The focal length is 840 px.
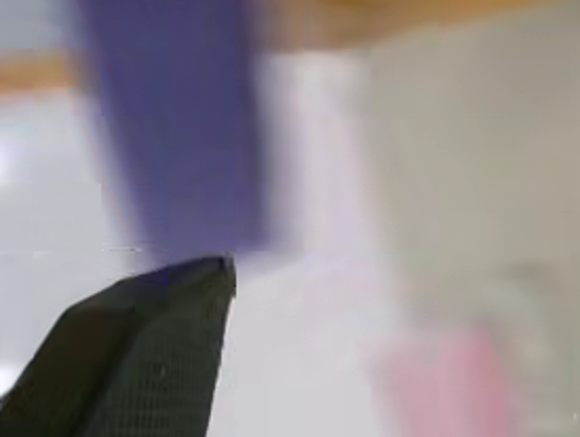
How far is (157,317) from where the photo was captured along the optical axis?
0.256 ft

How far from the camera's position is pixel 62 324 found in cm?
7.8

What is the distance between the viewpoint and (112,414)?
7.0 centimetres

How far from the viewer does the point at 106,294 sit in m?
0.085
